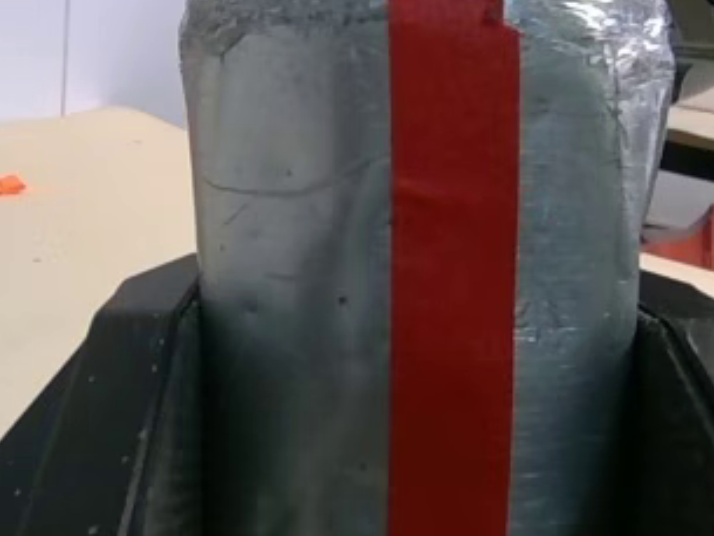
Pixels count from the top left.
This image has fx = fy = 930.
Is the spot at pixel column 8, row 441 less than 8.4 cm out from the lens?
yes

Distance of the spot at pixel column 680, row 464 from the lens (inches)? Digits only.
2.8

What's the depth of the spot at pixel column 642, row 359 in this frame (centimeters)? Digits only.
7.8

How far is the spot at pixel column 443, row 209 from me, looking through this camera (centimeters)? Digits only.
6.8

